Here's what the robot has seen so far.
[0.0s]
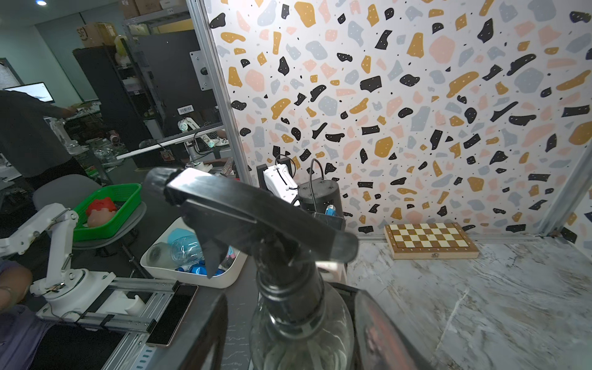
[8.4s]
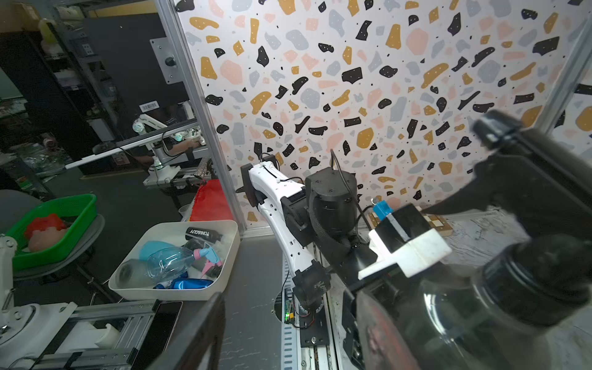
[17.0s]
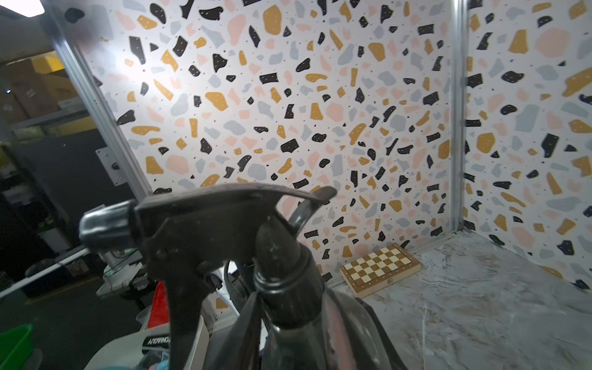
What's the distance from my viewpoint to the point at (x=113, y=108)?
about 52.8 cm
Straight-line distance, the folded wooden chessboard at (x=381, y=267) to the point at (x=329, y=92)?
about 57.3 cm
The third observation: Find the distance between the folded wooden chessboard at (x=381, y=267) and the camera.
about 72.0 cm
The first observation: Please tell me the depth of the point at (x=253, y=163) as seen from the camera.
about 75.2 cm
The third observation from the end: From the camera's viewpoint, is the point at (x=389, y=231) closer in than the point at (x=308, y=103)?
no
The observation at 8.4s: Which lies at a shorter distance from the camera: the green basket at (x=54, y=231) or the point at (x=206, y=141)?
the point at (x=206, y=141)
